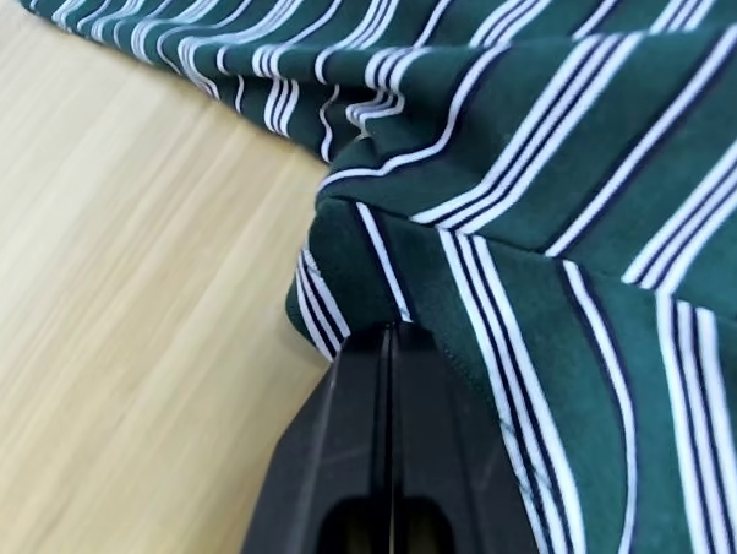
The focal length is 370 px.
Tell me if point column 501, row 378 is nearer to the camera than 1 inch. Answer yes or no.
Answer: No
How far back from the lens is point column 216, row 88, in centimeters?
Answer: Somewhere near 14.8 centimeters.
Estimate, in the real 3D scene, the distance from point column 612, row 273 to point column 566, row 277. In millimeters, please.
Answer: Around 10 millimeters.
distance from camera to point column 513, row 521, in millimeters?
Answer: Roughly 47 millimeters from the viewpoint.
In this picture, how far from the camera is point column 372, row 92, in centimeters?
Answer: I'd say 11.7 centimeters.
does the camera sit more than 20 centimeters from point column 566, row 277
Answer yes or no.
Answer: No
